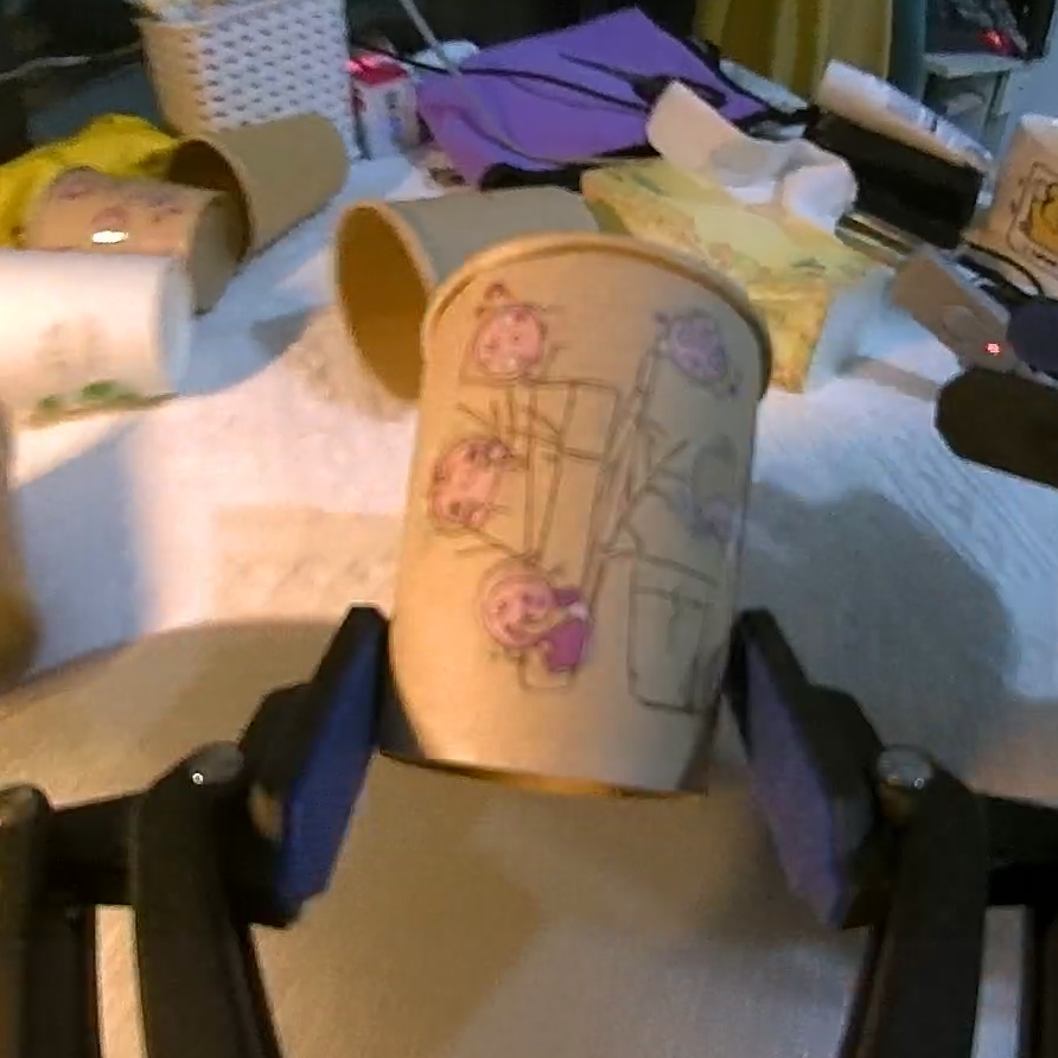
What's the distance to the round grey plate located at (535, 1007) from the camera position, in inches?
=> 4.9 in.
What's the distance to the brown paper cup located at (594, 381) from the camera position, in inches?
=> 4.3 in.
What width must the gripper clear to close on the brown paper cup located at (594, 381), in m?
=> 0.053 m.
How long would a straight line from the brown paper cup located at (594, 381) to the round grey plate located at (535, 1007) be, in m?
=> 0.133 m.
